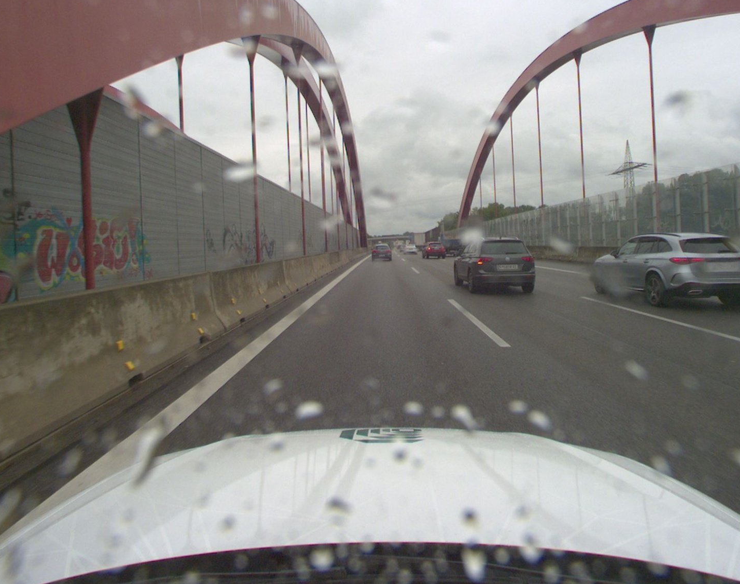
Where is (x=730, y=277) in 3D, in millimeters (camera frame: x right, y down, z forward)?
(6842, -294, 9445)

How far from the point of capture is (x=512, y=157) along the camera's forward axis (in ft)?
181

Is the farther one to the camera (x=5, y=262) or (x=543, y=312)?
(x=543, y=312)

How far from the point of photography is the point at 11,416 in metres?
3.75

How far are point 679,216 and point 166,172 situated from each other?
2173 cm

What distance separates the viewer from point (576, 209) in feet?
113

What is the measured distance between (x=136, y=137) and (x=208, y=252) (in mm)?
5057

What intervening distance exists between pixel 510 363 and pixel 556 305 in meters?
5.85

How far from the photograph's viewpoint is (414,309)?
11321mm

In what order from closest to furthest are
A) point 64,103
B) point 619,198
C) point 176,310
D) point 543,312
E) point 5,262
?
point 64,103 < point 176,310 < point 5,262 < point 543,312 < point 619,198

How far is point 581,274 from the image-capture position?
2174 cm

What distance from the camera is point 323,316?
10406 millimetres

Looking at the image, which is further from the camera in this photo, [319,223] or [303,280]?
[319,223]

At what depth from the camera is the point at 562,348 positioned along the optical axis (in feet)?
23.1

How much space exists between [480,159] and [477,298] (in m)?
63.7

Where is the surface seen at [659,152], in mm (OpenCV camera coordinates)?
(15527, -7418, 26013)

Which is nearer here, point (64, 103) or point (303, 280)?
point (64, 103)

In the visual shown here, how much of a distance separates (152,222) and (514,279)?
9.08 m

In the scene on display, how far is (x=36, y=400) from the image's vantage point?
4.04 m

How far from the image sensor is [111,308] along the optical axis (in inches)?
208

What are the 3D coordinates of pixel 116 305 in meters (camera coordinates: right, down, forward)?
(-2.67, 0.12, 5.33)

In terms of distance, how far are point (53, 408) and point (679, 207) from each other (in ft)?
82.7

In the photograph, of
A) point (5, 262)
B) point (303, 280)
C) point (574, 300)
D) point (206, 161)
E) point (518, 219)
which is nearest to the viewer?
point (5, 262)
